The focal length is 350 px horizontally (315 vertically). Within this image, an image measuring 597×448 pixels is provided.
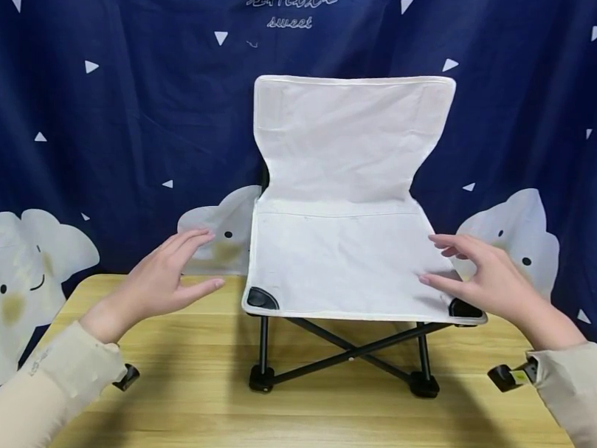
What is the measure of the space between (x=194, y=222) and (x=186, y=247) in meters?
0.318

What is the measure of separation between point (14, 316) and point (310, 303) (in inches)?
21.91

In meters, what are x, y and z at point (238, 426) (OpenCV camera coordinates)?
(-0.097, 0.360, 0.560)

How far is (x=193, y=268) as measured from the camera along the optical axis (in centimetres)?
82.1

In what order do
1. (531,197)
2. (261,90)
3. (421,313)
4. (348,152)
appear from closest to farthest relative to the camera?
(421,313), (261,90), (348,152), (531,197)

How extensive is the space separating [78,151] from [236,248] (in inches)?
16.14

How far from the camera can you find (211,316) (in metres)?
0.741

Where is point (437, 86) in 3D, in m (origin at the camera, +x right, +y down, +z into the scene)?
(0.223, -0.248, 0.577)

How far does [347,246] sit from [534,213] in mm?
423

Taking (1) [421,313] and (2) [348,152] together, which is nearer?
(1) [421,313]

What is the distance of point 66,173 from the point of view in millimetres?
679

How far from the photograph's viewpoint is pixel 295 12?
1.855ft

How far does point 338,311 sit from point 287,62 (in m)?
0.467

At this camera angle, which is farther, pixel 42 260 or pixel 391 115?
pixel 42 260

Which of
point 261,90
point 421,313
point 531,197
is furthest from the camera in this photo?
point 531,197

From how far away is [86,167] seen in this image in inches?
26.55

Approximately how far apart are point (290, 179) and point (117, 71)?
38.2cm

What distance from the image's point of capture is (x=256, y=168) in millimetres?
714

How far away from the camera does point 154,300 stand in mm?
418

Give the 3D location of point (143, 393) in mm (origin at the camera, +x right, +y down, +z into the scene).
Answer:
(-269, 326, 586)

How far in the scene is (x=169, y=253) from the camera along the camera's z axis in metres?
0.446

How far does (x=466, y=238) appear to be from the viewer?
1.614 feet

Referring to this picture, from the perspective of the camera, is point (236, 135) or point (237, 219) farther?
point (237, 219)
